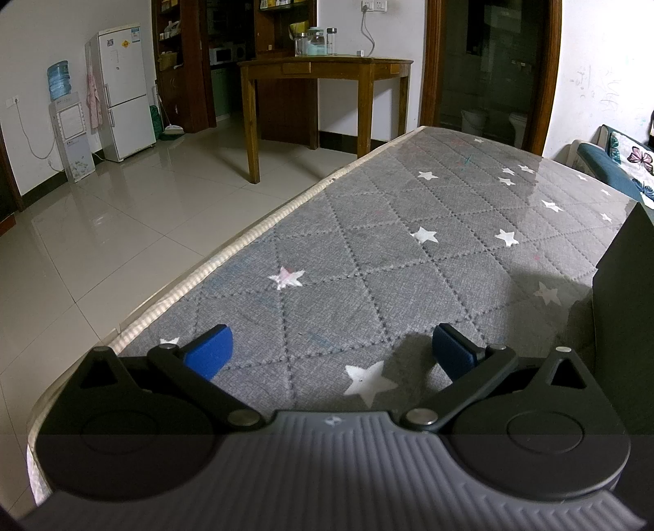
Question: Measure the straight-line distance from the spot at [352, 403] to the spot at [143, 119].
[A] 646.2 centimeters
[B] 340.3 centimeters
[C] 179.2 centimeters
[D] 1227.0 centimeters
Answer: B

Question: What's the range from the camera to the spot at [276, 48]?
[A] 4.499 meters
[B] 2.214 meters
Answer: B

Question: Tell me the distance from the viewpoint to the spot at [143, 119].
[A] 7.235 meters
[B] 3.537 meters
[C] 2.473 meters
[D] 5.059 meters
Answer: C

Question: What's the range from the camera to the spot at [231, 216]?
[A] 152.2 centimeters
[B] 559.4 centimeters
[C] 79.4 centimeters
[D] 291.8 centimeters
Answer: A

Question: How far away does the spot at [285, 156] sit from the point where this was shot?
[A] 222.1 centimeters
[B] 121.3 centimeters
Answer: A

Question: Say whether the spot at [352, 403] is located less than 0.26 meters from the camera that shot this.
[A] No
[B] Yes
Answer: B

